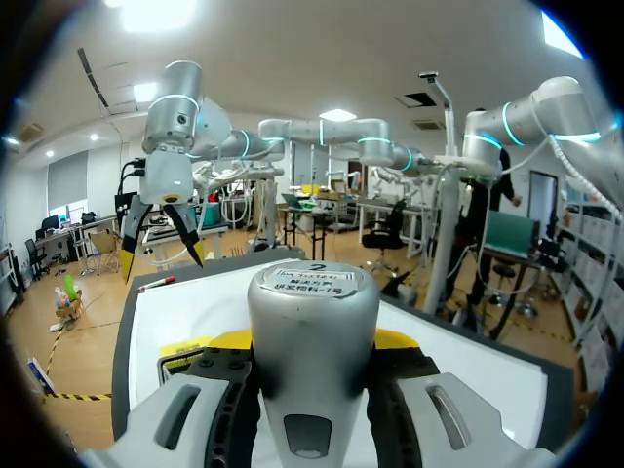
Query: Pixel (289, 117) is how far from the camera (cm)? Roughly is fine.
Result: 395 centimetres
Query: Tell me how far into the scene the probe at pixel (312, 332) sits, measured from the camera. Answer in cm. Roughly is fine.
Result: 6 centimetres
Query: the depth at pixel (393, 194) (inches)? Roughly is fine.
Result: 159 inches
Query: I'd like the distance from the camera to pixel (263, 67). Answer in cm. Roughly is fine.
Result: 190 centimetres
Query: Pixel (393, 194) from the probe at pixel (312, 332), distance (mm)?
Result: 4412 millimetres
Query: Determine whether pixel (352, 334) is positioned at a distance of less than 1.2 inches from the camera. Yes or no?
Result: no
